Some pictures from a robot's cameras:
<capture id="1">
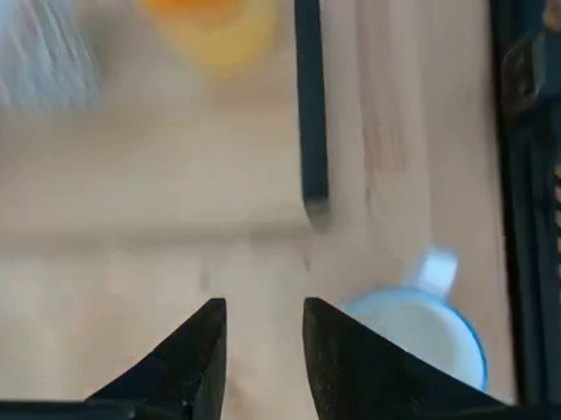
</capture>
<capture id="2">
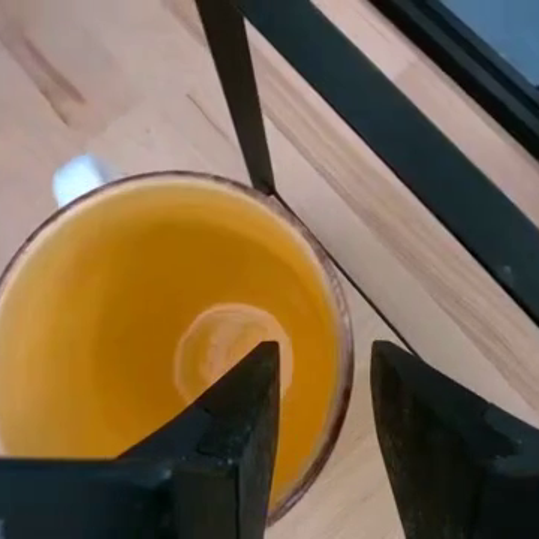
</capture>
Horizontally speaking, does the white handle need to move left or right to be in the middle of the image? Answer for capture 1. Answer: left
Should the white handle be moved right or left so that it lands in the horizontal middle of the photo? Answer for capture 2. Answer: right
